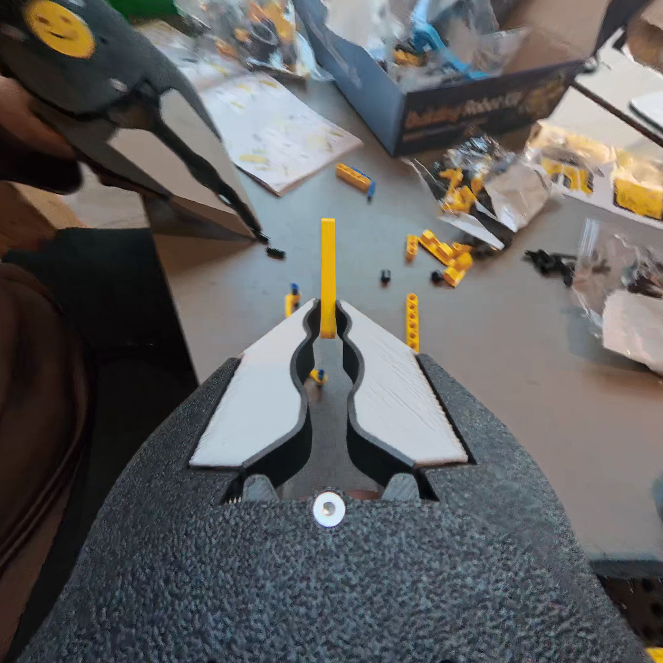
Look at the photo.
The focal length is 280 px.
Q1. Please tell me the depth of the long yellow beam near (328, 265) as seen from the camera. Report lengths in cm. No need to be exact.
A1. Around 15 centimeters

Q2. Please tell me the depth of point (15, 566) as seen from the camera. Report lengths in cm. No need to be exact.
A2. Around 20 centimeters

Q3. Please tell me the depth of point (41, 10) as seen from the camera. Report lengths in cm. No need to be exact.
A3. Around 15 centimeters

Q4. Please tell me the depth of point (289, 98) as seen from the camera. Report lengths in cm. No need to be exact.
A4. Around 32 centimeters

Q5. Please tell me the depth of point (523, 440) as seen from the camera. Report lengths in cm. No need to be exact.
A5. Around 18 centimeters

